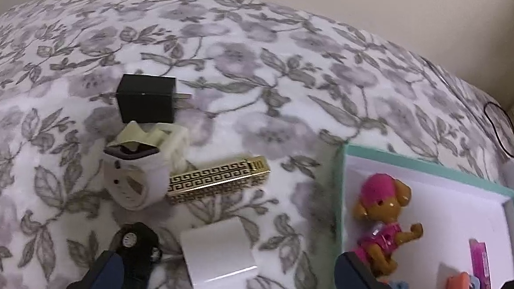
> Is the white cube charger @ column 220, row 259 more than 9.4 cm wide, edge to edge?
no
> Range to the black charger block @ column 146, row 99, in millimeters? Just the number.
219
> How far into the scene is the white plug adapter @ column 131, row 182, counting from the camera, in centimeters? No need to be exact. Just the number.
18
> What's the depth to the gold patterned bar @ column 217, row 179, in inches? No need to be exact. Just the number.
8
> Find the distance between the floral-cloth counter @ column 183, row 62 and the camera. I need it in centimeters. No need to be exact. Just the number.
29
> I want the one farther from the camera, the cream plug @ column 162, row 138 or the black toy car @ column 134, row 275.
cream plug
